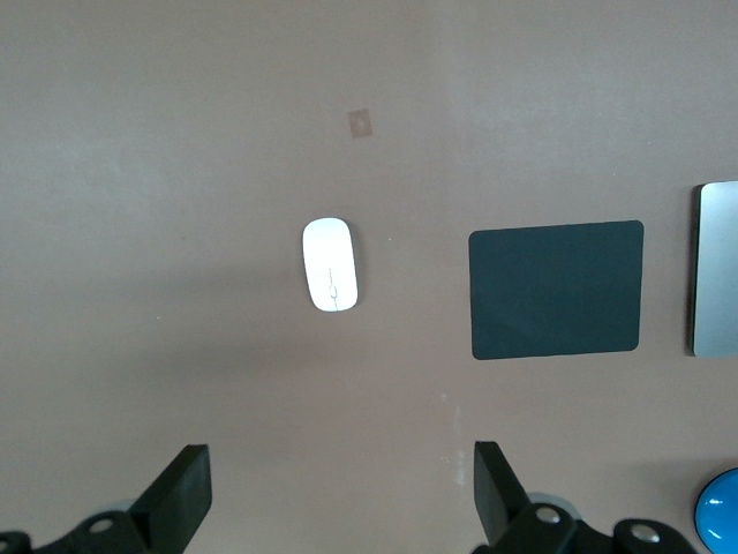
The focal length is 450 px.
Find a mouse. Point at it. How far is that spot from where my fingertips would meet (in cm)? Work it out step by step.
Where the fingertips would meet: pixel (344, 451), depth ≈ 16.4 cm
Mouse: pixel (326, 236), depth ≈ 52.7 cm
Forward = object depth - fingertip depth = 52.7 - 16.4 = 36.3 cm
Right of the fingertips ≈ -4.3 cm
Down from the fingertips ≈ -11.6 cm
Distance = √(forward² + right² + down²) = √(36.3² + (-4.3)² + (-11.6)²) = 38.4 cm
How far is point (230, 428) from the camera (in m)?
0.59
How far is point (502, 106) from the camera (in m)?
0.51
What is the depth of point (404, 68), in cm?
49.9
